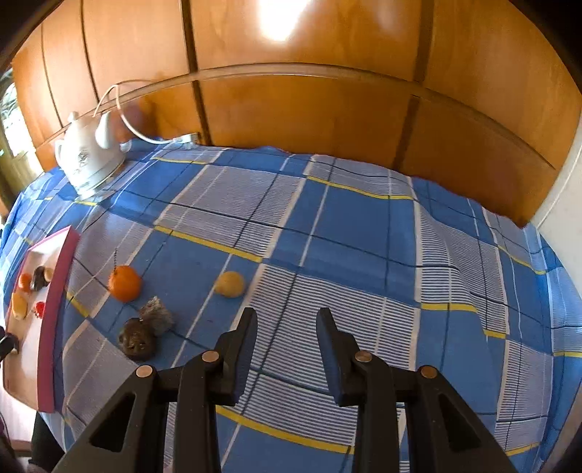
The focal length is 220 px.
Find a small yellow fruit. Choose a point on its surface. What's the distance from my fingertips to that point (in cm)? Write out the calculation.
Where the fingertips would meet: at (288, 315), depth ≈ 12.9 cm
Small yellow fruit: at (229, 285), depth ≈ 20.5 cm
Forward = object depth − fingertip depth = 20.5 − 12.9 = 7.6 cm
Right of the fingertips ≈ -5.5 cm
Down from the fingertips ≈ -0.7 cm
Total distance = √(forward² + right² + down²) = √(7.6² + (-5.5)² + (-0.7)²) = 9.4 cm
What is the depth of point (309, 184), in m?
0.315
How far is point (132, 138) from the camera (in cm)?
45.0
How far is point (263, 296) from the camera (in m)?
0.217
